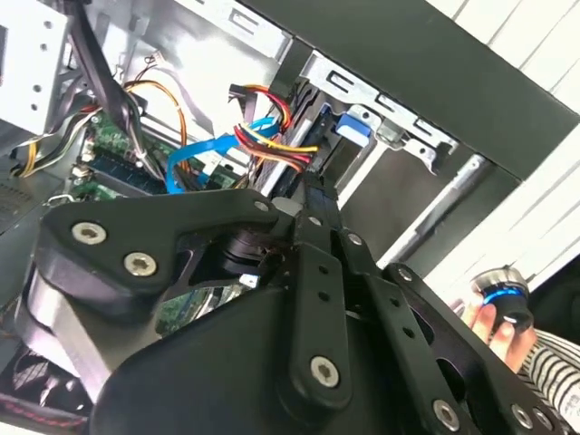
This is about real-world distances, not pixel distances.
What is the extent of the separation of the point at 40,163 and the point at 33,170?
0.52 inches

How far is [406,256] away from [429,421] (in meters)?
0.148

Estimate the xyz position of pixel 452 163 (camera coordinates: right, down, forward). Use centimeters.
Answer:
(8.2, -2.6, 17.8)

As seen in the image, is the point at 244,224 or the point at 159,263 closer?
the point at 159,263

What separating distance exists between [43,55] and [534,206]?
44.6 cm

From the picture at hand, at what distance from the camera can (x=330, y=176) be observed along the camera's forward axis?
20.2 centimetres

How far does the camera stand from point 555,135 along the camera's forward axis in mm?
165

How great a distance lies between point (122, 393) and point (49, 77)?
0.169m

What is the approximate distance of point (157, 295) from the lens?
68mm

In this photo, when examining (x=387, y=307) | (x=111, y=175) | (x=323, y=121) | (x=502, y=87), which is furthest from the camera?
(x=111, y=175)

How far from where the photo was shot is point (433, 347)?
4.11 inches

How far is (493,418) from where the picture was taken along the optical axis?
3.13 inches

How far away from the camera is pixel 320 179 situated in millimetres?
161

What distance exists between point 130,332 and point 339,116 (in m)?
0.149

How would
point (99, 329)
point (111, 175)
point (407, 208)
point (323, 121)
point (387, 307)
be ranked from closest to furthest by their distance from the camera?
point (99, 329) < point (387, 307) < point (323, 121) < point (407, 208) < point (111, 175)

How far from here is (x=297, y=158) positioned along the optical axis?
19.0 cm

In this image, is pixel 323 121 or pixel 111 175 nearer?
pixel 323 121

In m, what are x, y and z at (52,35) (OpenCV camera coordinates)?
(-0.104, -0.079, 0.156)

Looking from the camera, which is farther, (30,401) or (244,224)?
(30,401)

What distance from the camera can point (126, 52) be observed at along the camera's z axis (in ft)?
0.832

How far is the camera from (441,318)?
10.3 centimetres

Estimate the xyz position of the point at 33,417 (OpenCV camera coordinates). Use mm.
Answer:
(-229, 181, 320)

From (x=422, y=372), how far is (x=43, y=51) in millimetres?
194
